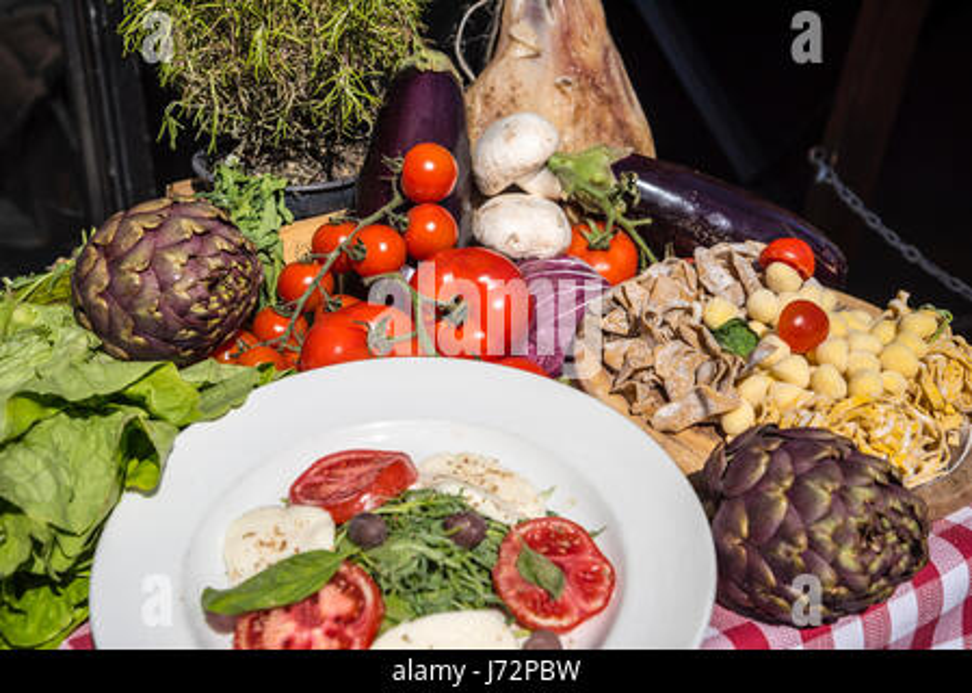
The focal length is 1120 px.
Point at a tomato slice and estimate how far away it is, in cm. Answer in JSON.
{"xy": [319, 618], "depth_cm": 46.7}
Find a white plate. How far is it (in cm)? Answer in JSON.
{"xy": [416, 425], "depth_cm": 56.9}
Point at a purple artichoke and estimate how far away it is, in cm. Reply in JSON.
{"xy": [808, 525], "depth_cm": 49.0}
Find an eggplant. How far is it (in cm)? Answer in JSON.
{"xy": [687, 206], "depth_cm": 80.9}
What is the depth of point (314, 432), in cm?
55.7
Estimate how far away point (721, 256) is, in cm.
70.4
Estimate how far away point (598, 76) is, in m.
0.877
